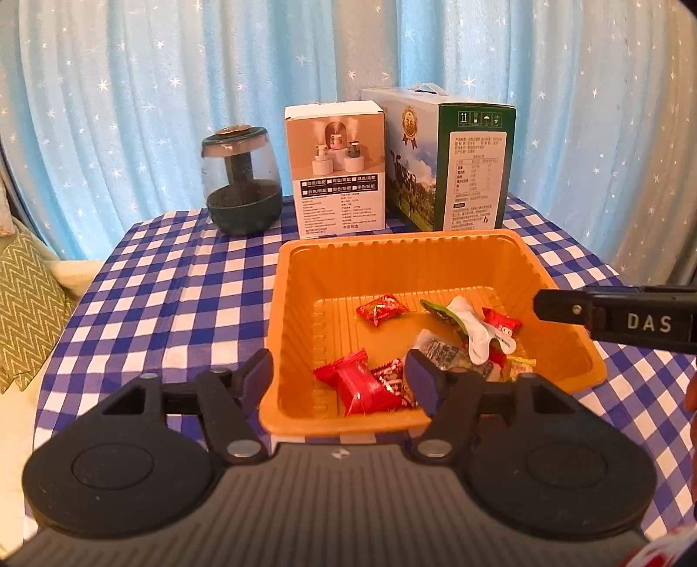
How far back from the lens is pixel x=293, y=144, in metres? 0.407 m
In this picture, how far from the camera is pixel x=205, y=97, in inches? 24.3 in
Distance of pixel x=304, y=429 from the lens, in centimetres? 18.4 cm
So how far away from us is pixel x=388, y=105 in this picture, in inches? 17.4 in
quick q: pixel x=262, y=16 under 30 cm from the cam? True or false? false
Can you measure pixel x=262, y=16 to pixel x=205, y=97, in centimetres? 22.7 cm
